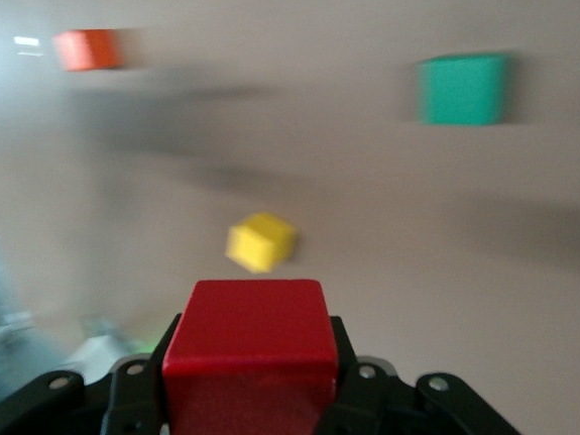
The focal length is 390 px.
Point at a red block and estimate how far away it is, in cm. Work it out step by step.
Location: (250, 364)
Edges: (165, 357), (337, 357)
Size in pixels = 337 - 165 = 172 px
Real size ≈ 5.0 cm
Depth = focal length * real size / size in pixels = 390 * 5.0 / 172 = 11.3 cm
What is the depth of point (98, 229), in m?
0.728
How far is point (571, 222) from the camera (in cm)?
31.4
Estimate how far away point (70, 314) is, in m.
0.950
